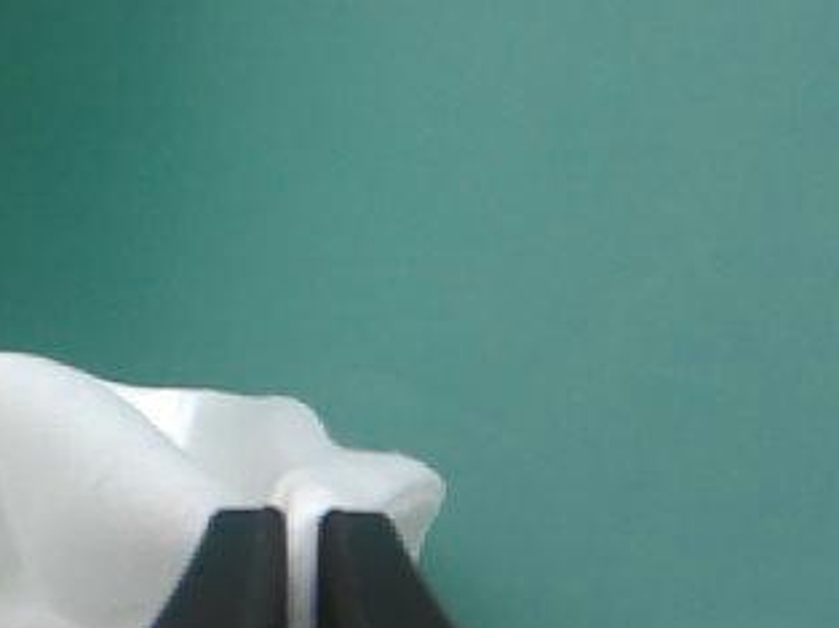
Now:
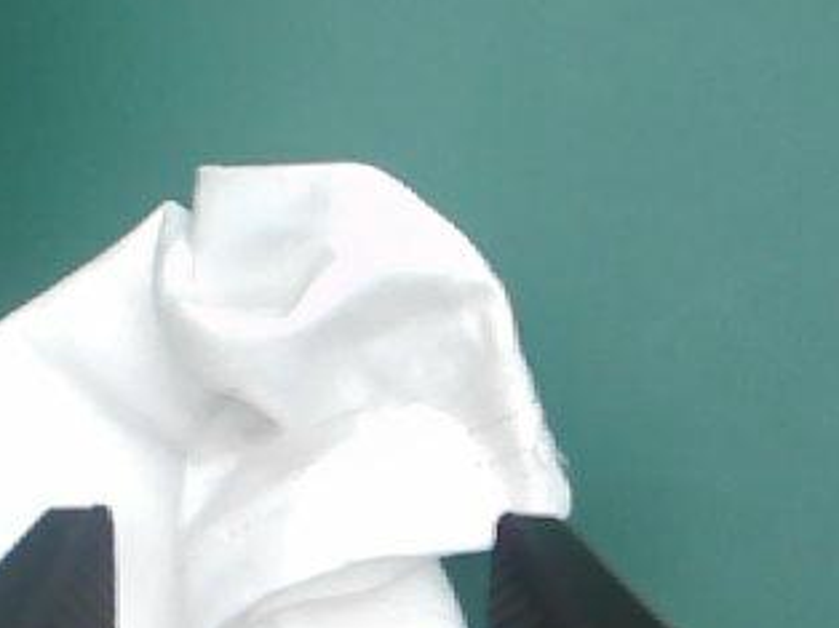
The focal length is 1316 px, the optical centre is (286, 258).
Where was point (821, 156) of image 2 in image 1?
[760, 169]
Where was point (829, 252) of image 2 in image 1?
[767, 228]
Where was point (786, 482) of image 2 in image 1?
[742, 374]
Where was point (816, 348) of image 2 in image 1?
[760, 288]
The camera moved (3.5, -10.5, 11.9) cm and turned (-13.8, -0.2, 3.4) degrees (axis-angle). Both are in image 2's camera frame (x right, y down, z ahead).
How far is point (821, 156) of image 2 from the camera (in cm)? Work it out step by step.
Same point in image 1: (760, 169)
Lens distortion: small
Corrected for the turn = (760, 169) rotated by (13.8, 0.2, -3.4) degrees = (773, -192)
Disparity in y = -192 - 156 = -348 px
Pixels from centre = -192 - 258 = -450 px
Depth = (focal length * move down - pixels from centre * move ahead) / disparity = (1316 * (-10.5) - (-450) * 11.9) / (-348) = (-13818 - (-5355)) / (-348) = -8463 / (-348) = 24.3 cm
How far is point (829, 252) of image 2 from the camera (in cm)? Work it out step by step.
Same point in image 1: (767, 228)
Lens distortion: small
Corrected for the turn = (767, 228) rotated by (13.8, 0.2, -3.4) degrees = (778, -128)
Disparity in y = -128 - 252 = -380 px
Pixels from centre = -128 - 258 = -386 px
Depth = (focal length * move down - pixels from centre * move ahead) / disparity = (1316 * (-10.5) - (-386) * 11.9) / (-380) = (-13818 - (-4593.4)) / (-380) = -9224.6 / (-380) = 24.3 cm
